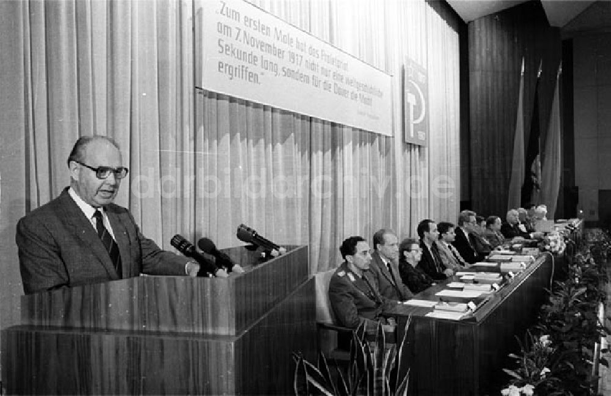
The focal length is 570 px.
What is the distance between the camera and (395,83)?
6.80m

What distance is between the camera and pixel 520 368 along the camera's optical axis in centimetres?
258

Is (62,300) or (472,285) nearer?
(62,300)

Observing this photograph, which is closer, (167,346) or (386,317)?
(167,346)

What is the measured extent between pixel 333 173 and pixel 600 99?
7.19m

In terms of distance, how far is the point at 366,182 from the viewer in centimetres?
605

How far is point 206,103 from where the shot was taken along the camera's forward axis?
3518 millimetres

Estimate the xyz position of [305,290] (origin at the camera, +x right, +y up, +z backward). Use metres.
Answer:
(0.00, -0.40, -2.52)

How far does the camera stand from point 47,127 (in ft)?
8.27

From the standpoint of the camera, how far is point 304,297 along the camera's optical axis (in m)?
2.49

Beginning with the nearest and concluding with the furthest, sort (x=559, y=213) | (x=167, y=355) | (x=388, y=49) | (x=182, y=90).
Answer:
1. (x=167, y=355)
2. (x=182, y=90)
3. (x=388, y=49)
4. (x=559, y=213)

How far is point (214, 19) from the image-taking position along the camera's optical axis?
3162 millimetres

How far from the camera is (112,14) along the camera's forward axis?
9.50 feet

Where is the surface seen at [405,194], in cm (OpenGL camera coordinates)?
(127, 5, -732)

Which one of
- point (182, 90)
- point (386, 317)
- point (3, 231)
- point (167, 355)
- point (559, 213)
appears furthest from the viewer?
point (559, 213)

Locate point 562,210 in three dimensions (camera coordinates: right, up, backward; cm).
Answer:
(466, -23, -1042)

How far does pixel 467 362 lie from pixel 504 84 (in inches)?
364

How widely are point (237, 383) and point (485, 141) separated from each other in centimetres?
975

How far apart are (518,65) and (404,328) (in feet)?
31.1

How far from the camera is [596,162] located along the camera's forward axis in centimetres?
1025

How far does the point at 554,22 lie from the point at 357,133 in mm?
6806

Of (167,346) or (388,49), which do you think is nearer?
(167,346)

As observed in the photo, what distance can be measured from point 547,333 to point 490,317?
94 cm
